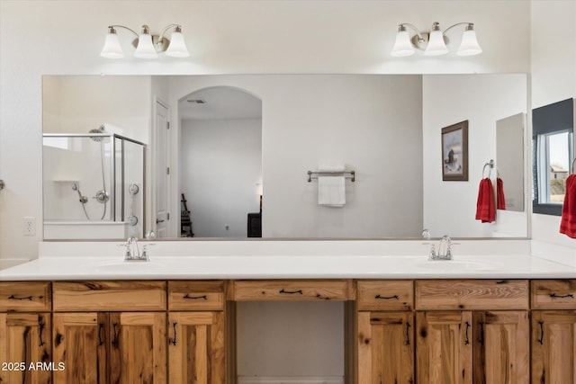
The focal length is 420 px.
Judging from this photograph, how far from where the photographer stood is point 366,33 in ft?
8.20

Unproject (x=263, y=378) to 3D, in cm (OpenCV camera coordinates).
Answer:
(-15, 116, 260)

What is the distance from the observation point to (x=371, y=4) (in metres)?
2.49

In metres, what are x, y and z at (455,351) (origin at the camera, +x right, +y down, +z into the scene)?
(0.79, 0.75, 1.98)

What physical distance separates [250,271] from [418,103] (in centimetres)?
141

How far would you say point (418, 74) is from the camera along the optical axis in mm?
2502

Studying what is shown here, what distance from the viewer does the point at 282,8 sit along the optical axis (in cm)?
249

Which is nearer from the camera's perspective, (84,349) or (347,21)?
(84,349)

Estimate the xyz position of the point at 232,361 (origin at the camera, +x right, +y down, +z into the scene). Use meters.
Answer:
(-0.32, 0.97, 2.39)

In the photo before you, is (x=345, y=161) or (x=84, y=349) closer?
(x=84, y=349)

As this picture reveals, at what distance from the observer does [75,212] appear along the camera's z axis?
2.48m

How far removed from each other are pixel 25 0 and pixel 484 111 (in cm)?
279

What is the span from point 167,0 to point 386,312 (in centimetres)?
213

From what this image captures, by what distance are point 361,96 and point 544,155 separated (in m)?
1.08

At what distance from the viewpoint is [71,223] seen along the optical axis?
8.14 ft

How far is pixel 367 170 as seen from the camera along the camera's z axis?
2.53m

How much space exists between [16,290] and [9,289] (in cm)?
3

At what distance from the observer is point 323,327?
260 centimetres

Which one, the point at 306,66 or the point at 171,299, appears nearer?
the point at 171,299

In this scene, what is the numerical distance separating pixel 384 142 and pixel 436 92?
1.42ft

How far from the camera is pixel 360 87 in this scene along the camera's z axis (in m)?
2.51
